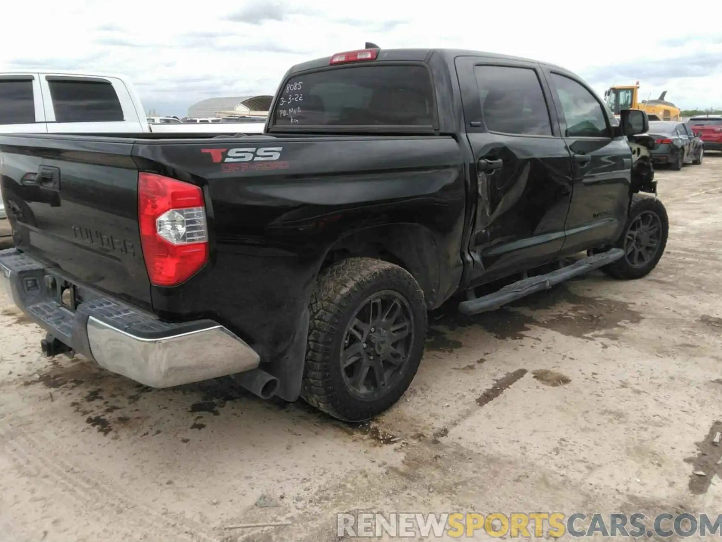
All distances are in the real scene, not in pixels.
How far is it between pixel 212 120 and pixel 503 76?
35.6 ft

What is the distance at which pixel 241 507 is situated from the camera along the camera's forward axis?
2459mm

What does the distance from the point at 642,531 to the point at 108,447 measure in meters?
2.37

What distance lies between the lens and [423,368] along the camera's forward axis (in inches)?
149

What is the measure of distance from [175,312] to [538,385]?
224cm

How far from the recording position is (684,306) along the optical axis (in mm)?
5086

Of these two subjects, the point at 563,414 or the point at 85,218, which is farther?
the point at 563,414

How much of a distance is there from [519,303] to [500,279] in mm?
809

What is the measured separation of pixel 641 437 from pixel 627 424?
0.44ft

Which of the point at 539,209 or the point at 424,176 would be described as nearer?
the point at 424,176

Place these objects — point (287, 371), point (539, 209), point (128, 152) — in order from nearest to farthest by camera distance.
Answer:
point (128, 152), point (287, 371), point (539, 209)

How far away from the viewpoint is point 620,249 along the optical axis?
17.7ft

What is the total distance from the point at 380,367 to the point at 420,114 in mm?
1521

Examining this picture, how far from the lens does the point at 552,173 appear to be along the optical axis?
4073 mm

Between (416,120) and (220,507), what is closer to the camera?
(220,507)

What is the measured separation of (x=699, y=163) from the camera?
2049 cm

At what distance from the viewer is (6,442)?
290 cm

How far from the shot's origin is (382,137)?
309 cm

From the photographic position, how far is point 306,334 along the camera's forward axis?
107 inches

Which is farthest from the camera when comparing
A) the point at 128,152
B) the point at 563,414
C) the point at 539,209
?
the point at 539,209

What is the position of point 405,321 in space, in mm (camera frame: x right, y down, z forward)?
(238, 266, 3179)

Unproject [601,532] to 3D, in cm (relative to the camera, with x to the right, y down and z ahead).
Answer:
(93, 102, 236)

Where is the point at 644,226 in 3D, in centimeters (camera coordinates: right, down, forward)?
(269, -42, 571)
